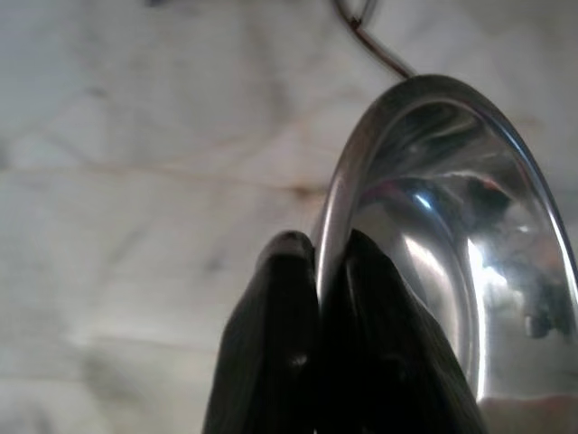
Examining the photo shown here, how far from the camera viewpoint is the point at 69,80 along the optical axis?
2.697 feet

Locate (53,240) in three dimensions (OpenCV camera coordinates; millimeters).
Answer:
(-526, 49, 798)

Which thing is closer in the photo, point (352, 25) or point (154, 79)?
point (352, 25)

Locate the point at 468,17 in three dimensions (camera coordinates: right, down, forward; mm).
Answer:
(400, -458, 834)

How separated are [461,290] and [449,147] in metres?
0.07

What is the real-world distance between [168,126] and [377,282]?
823mm

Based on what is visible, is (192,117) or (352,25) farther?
(192,117)

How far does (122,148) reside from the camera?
0.81m

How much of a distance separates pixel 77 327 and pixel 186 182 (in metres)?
0.39

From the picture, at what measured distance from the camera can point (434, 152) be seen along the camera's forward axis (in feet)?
0.53

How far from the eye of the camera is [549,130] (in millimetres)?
801

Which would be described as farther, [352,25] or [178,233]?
[178,233]

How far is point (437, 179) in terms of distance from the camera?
0.17 metres

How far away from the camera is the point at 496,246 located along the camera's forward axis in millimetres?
189

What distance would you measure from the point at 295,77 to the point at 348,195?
31.46 inches

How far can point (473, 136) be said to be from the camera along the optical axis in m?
0.16

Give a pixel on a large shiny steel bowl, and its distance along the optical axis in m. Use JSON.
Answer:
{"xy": [451, 262], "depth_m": 0.186}

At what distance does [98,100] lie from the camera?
32.14 inches
